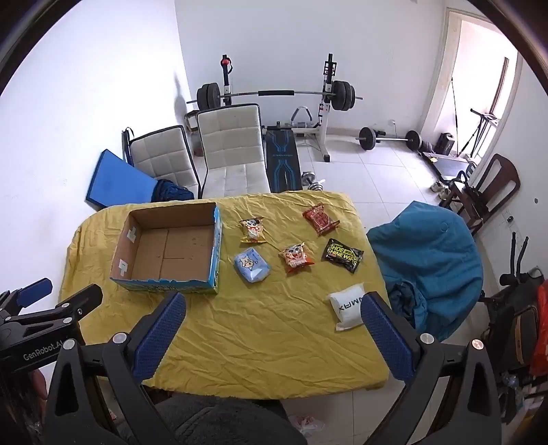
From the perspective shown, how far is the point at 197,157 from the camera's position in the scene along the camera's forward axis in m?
2.092

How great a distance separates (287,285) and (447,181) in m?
2.519

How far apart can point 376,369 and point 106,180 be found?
131.6cm

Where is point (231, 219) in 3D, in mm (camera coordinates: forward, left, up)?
(702, 145, 46)

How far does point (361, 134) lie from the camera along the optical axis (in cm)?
214.4

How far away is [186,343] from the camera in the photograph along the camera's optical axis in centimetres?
47.7

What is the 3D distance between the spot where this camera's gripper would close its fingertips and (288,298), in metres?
0.447

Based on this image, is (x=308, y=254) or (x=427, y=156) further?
(x=427, y=156)

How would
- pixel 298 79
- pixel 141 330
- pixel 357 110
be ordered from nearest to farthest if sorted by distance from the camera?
pixel 141 330 < pixel 298 79 < pixel 357 110

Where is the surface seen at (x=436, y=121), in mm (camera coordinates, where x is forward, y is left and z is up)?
(1935, -2250, 1543)

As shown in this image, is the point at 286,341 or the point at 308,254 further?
the point at 308,254

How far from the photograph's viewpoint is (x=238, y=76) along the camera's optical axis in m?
1.667

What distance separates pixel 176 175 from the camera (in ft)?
3.880

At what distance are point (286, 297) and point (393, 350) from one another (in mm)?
488

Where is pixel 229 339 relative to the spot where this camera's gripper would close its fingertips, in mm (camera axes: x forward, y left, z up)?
(360, 115, -242)

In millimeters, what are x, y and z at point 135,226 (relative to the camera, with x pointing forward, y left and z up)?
(627, 488, 22)

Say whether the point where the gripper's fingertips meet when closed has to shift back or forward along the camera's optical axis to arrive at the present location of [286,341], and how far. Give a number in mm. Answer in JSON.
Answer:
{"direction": "forward", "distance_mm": 358}

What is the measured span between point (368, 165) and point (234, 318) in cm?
210.5

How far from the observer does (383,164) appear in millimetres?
2047

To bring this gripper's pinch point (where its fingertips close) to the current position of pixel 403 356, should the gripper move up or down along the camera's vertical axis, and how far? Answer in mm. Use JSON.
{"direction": "down", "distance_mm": 19}

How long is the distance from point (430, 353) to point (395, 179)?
229.2 cm

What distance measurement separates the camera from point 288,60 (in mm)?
1552

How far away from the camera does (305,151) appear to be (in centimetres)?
215.5

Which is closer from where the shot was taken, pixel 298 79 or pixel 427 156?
pixel 298 79

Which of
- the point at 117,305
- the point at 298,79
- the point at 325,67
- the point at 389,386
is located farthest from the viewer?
the point at 298,79

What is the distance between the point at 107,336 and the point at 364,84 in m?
2.857

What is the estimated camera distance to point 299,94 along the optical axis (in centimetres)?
187.7
